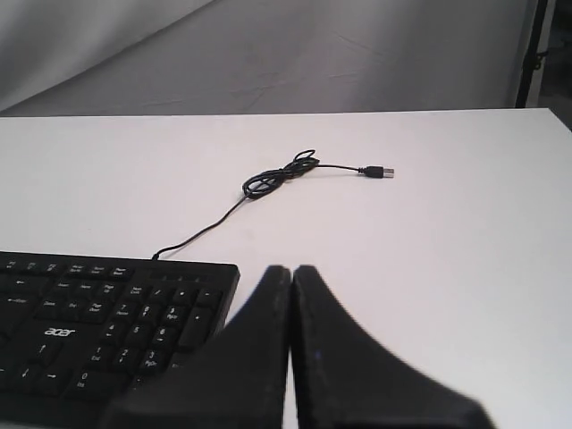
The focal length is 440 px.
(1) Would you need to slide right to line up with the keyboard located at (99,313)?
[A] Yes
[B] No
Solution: B
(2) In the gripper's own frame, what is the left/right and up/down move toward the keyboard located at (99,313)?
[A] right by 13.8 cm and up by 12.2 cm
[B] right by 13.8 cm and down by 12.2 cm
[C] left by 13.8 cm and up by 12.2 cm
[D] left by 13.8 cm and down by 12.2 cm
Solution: D
